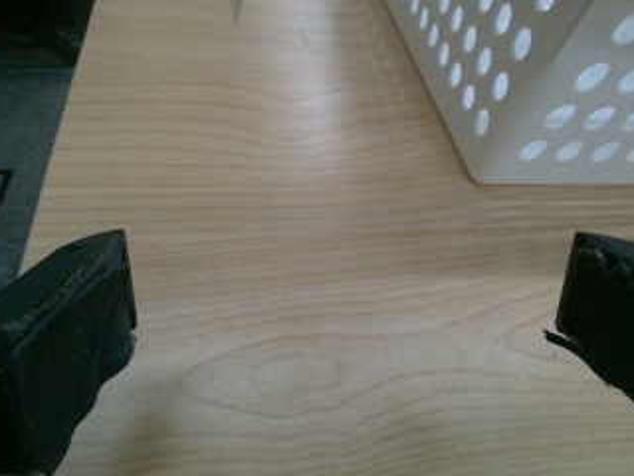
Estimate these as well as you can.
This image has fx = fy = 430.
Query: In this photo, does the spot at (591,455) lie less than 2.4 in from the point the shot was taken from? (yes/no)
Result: No.
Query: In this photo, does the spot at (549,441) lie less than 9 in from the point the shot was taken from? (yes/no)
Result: Yes.
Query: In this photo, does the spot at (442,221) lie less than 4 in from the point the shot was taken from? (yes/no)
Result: No.
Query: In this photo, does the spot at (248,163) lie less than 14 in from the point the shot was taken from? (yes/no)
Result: Yes.
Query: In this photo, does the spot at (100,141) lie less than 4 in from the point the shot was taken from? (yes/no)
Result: No.
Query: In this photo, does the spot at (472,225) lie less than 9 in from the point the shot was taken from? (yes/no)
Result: Yes.
